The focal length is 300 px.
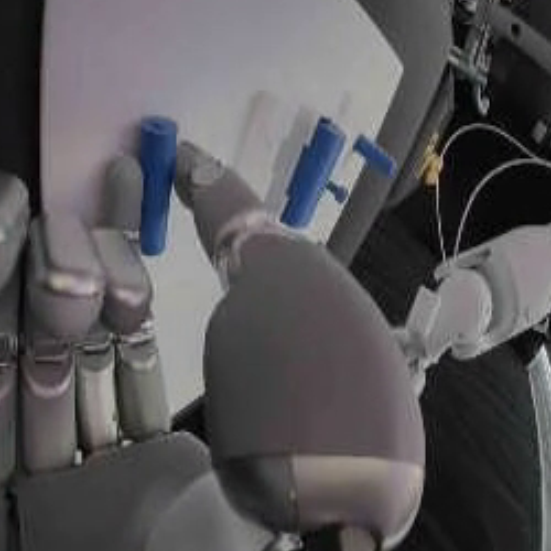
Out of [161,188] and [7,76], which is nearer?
[7,76]

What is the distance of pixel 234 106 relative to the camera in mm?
138

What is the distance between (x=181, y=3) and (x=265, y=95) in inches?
2.77

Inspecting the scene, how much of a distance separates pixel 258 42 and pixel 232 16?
22 millimetres

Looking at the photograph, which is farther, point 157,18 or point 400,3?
point 400,3

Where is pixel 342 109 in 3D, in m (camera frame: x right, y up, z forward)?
(0.061, 0.107, 0.237)

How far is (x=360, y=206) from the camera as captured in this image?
20.99 inches

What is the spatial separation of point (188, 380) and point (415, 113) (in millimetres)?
549

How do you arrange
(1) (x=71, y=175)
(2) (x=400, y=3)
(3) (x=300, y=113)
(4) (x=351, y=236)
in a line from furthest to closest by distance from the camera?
(4) (x=351, y=236) → (2) (x=400, y=3) → (3) (x=300, y=113) → (1) (x=71, y=175)

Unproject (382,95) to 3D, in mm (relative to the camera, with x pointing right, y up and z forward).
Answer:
(128, 154, 311)

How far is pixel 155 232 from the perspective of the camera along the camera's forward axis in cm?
12.7

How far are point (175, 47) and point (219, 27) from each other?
0.02m

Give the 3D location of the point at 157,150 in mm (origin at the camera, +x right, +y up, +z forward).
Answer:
(-43, 39, 103)

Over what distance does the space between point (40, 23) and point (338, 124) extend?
0.23 m

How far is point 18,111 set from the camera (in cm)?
6.1

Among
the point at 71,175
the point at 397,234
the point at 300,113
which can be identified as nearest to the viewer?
the point at 71,175

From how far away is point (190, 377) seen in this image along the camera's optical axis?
0.998 feet

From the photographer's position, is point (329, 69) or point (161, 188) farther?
point (329, 69)

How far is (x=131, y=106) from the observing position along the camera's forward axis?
9.2cm

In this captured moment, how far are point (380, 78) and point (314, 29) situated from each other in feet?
0.51

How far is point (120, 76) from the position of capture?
3.25 inches

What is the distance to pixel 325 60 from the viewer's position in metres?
0.18

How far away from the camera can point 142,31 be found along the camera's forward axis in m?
0.08
